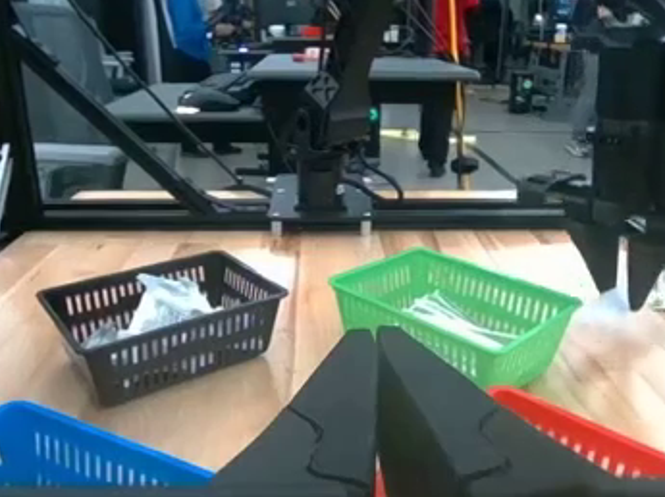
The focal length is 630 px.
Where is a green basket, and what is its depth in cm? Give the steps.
Location: (502, 301)
Edge pixels: (333, 277), (556, 352)
Size in pixels = sqrt((556 - 333)^2 + (352 - 277)^2) = 235 px
True size ≈ 17.1 cm
Distance from the camera = focal length * true size / size in pixels = 630 * 17.1 / 235 = 45.8 cm
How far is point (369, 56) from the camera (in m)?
0.68
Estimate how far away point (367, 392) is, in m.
0.08
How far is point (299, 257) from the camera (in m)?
0.69
